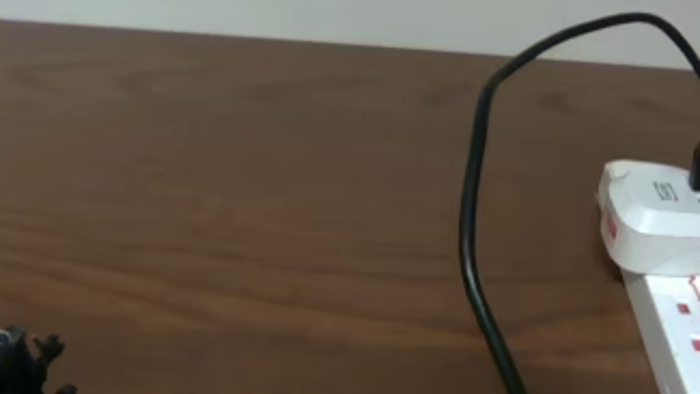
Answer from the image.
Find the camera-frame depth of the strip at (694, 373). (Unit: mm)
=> ~296 millimeters
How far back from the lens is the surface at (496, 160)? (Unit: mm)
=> ~474 millimeters
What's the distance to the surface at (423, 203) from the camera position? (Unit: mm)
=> ~431 millimeters
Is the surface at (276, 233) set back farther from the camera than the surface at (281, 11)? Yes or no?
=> no
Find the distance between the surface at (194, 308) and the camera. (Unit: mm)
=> ~358 millimeters
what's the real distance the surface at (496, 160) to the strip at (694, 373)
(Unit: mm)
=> ~209 millimeters
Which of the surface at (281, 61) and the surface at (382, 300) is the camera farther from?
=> the surface at (281, 61)
